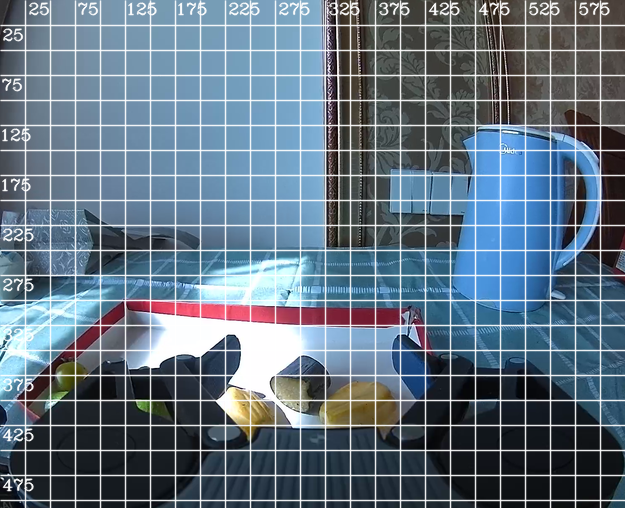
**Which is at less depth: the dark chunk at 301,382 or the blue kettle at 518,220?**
Of the dark chunk at 301,382 and the blue kettle at 518,220, the camera is closer to the dark chunk.

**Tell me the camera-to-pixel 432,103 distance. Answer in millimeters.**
In camera coordinates, pixel 432,103 has a depth of 560mm.

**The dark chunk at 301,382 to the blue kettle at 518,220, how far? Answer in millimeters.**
The real-world distance between the dark chunk at 301,382 and the blue kettle at 518,220 is approximately 314mm.

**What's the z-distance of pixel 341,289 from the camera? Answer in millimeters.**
Along the camera's viewing axis, pixel 341,289 is 417mm out.

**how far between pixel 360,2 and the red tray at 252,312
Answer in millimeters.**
The vector from pixel 360,2 to the red tray at 252,312 has a length of 627mm.

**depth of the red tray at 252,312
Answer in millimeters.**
The estimated depth of the red tray at 252,312 from the camera is 303mm.

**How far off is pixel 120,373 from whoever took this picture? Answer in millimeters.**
The camera is separated from pixel 120,373 by 75mm.

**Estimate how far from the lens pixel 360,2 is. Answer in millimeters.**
Pixel 360,2 is at a depth of 491mm.

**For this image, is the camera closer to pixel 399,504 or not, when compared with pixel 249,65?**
Yes

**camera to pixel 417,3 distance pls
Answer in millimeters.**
Seen from the camera, pixel 417,3 lies at a depth of 489mm.

